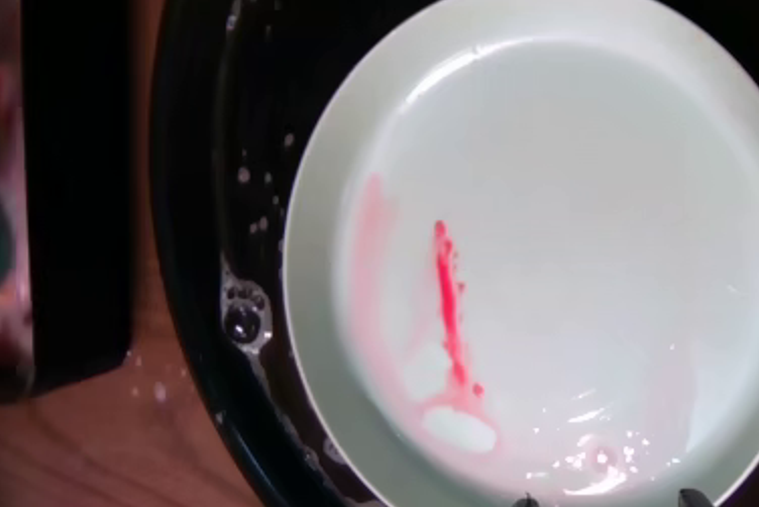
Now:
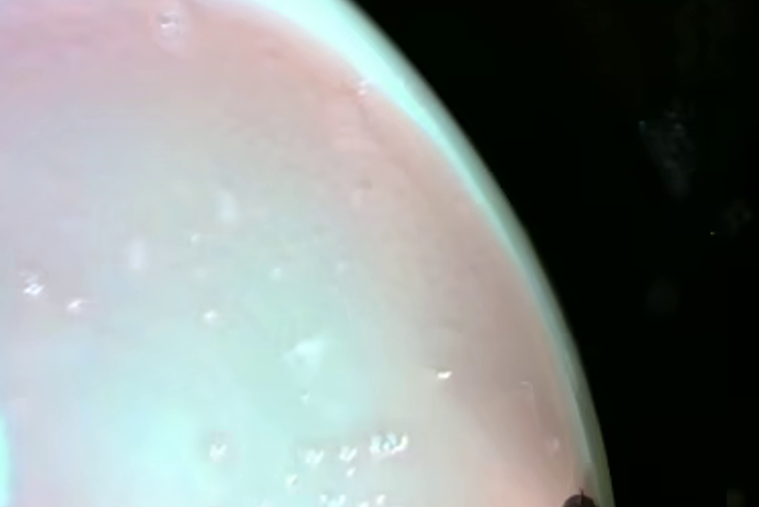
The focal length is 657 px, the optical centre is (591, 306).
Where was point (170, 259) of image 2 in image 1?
[529, 152]
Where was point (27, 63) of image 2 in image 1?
[471, 59]
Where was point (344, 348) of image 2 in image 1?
[621, 190]
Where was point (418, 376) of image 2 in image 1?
[661, 202]
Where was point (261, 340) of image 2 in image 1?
[575, 190]
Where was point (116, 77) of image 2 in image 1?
[517, 63]
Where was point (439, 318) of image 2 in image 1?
[675, 170]
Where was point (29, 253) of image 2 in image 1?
[448, 154]
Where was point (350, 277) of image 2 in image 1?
[629, 153]
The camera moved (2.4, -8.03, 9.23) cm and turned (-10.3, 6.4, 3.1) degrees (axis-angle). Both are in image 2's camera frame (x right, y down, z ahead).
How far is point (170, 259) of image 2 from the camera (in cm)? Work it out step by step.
Same point in image 1: (529, 152)
Lens distortion: small
With the camera's turn undone = (529, 152) rotated by (10.3, -6.4, -3.1) degrees = (435, 22)
Parallax in x = 435 - 170 = 265 px
Pixels from centre = 435 - 591 = -156 px
Depth = (focal length * move right - pixels from centre * move ahead) / parallax = (657 * 2.4 - (-156) * 9.23) / 265 = (1576.8 - (-1439.88)) / 265 = 3016.68 / 265 = 11.4 cm
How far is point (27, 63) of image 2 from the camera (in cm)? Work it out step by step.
Same point in image 1: (471, 59)
Lens distortion: too large to triangulate
Depth: about 11.0 cm
